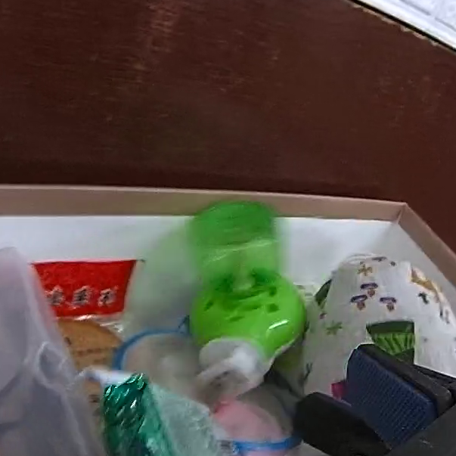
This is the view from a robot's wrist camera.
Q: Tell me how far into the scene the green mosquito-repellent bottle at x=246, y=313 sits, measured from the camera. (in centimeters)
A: 26.9 centimeters
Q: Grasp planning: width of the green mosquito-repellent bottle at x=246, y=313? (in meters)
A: 0.053 meters
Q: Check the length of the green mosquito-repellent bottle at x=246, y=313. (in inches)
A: 3.7 inches
